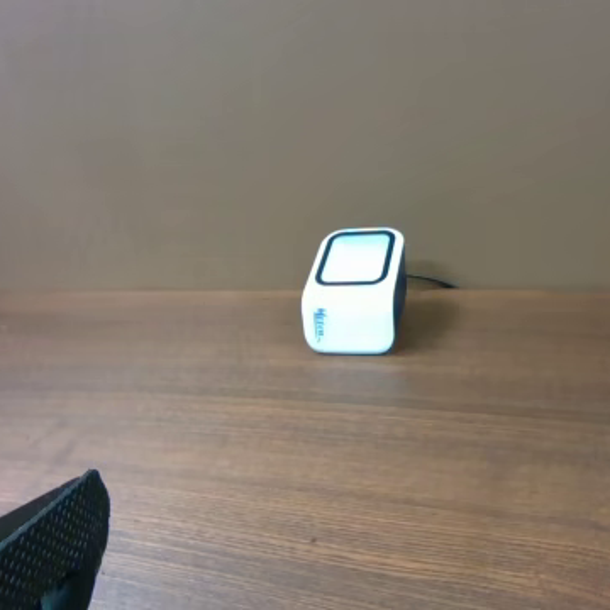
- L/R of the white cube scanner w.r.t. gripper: Left.
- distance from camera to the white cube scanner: 51.6 centimetres.
